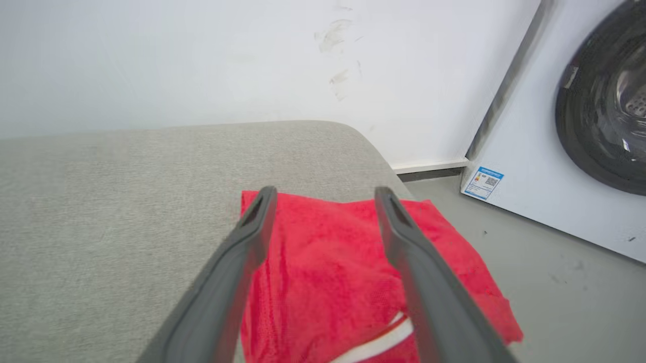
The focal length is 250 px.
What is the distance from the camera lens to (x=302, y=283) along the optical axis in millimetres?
174

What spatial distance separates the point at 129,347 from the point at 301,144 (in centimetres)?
29.3

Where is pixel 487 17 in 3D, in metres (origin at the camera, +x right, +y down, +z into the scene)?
(0.417, -0.402, 0.600)

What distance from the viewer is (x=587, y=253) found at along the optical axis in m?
0.776

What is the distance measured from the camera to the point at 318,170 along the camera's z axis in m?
0.331

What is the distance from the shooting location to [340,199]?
11.44 inches

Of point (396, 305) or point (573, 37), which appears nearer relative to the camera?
point (396, 305)

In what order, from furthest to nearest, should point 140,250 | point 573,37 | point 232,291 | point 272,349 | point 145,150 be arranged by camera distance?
point 573,37 → point 145,150 → point 140,250 → point 272,349 → point 232,291

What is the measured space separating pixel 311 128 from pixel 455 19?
1.569ft

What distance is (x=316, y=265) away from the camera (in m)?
0.184

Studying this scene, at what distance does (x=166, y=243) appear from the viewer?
0.217 metres

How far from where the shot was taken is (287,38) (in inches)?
20.59

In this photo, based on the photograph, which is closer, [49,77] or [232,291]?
[232,291]

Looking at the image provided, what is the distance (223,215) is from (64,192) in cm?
17.7

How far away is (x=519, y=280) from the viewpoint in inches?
27.55

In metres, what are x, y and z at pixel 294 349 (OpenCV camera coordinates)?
(-0.016, 0.102, 0.144)

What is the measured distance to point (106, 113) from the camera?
0.517 meters

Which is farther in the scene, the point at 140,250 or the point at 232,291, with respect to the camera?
the point at 140,250

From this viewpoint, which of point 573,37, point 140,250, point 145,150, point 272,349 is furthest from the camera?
point 573,37

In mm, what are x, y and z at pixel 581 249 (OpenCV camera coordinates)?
(873, 244, 783)

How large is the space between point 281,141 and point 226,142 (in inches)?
3.13

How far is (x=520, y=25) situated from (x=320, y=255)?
833mm

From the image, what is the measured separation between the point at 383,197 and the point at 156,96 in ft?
1.967
